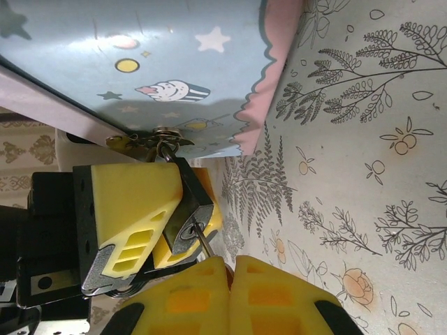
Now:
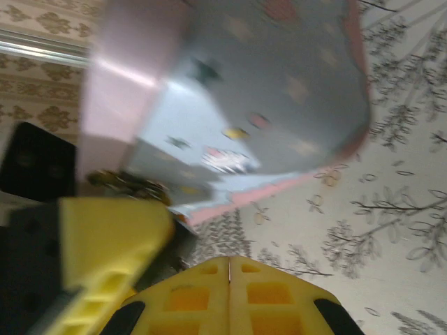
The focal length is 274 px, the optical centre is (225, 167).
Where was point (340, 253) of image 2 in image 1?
[398, 237]
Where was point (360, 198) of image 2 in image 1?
[441, 181]
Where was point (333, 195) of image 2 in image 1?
[401, 167]
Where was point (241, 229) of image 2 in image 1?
[283, 173]
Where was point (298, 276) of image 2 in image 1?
[341, 242]
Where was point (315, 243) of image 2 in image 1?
[367, 215]
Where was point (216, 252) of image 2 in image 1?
[258, 189]
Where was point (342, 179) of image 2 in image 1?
[420, 150]
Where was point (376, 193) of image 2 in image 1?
out of view
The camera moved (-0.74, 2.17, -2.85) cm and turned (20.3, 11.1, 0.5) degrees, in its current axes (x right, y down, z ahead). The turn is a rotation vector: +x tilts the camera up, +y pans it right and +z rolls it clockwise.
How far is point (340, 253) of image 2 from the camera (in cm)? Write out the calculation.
In image 1: (398, 237)
Lens distortion: small
With the camera's turn undone = (398, 237) rotated by (-20.3, -11.1, -0.5) degrees = (353, 340)
Disparity in y = 340 − 253 = 87 px
Pixels from centre = 340 − 167 = 173 px
Depth = (focal length × move down − pixels from centre × move ahead) / disparity = (274 × 2.17 − 173 × (-2.85)) / 87 = (594.58 − (-493.05)) / 87 = 1087.63 / 87 = 12.5 cm
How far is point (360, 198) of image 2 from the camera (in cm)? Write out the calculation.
In image 1: (441, 181)
Lens distortion: small
With the camera's turn undone = (441, 181) rotated by (-20.3, -11.1, -0.5) degrees = (378, 275)
Disparity in y = 275 − 198 = 77 px
Pixels from centre = 275 − 167 = 108 px
Depth = (focal length × move down − pixels from centre × move ahead) / disparity = (274 × 2.17 − 108 × (-2.85)) / 77 = (594.58 − (-307.8)) / 77 = 902.38 / 77 = 11.7 cm
